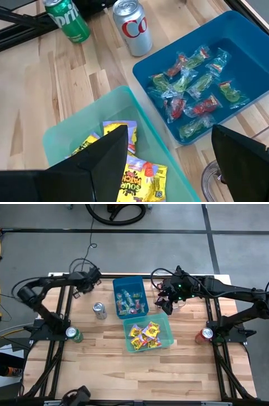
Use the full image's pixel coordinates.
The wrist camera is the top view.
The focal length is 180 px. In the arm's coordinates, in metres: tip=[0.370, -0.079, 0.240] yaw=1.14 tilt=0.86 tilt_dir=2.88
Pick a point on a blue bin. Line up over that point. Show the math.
Blue bin: pixel (264, 53)
Going straight down, the gripper lands at: (186, 175)
Offset right in the picture ≈ 0.172 m
Offset up in the picture ≈ 0.222 m
Picture right, in the arm's axes = (cos(yaw), sin(yaw)) = (cos(1.14), sin(1.14)) = (0.418, 0.909)
Picture up, in the arm's axes = (-sin(yaw), cos(yaw)) = (-0.909, 0.418)
Move = offset right · picture right + offset up · picture up = 0.172 · (0.418, 0.909) + 0.222 · (-0.909, 0.418) = (-0.130, 0.249) m
Target = tip + move = (0.370, -0.079) + (-0.130, 0.249) = (0.240, 0.170) m
Length of the move = √((-0.130)² + 0.249²) = 0.281 m
Already lined up (within 0.02 m)? 0.281 ≥ 0.02, so no
